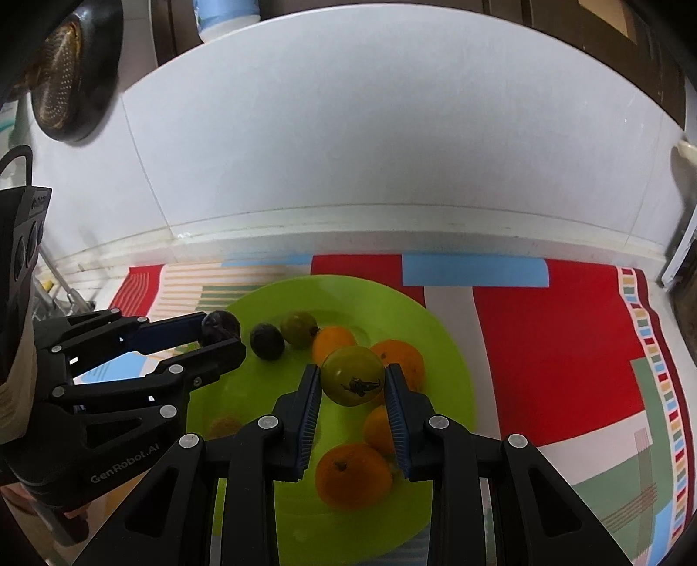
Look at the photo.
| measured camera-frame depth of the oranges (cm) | 10.7 |
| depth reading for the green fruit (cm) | 18.9 |
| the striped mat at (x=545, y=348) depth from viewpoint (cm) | 17.9 |
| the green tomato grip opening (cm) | 2.7 |
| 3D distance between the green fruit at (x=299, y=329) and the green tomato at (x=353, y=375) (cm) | 9.2 |
